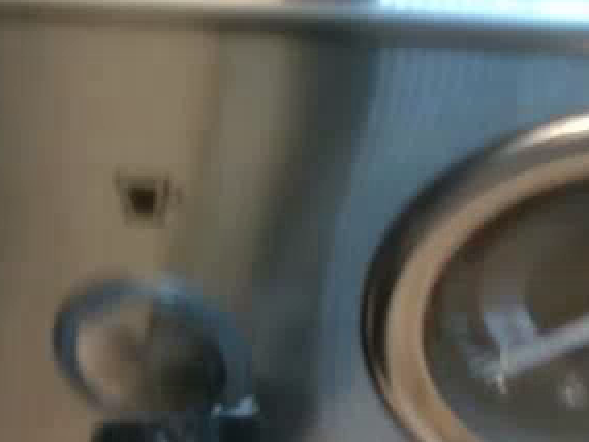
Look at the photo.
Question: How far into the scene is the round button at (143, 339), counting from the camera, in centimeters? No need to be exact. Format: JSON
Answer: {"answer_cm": 13}

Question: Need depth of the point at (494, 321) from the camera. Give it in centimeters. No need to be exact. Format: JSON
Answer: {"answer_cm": 12}

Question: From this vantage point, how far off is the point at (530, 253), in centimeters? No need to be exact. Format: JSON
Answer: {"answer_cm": 12}

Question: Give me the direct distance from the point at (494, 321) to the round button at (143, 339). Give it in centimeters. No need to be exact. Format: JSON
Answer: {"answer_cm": 3}

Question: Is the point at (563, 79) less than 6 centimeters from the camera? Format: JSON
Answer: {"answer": false}

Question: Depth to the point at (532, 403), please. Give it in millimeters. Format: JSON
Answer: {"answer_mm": 125}

